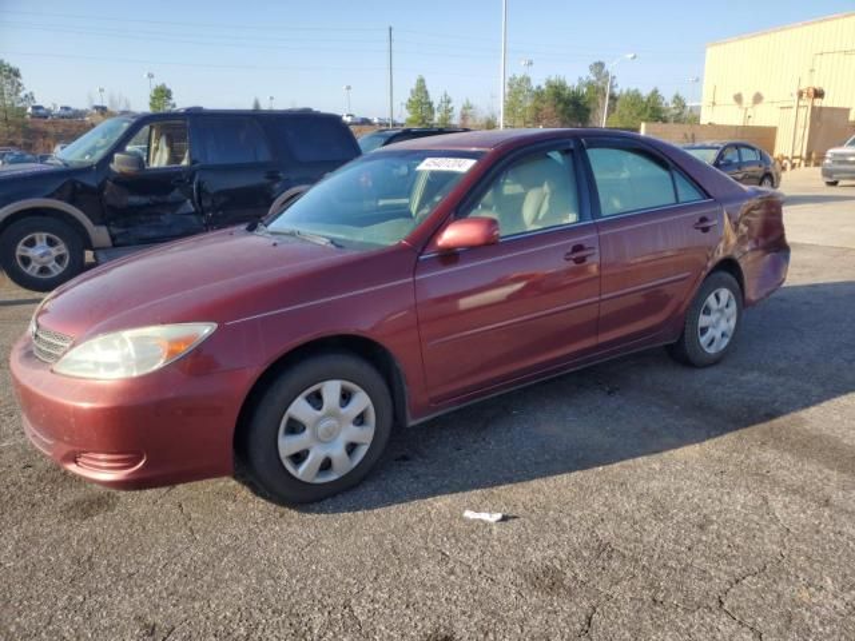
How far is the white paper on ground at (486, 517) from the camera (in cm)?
288.7
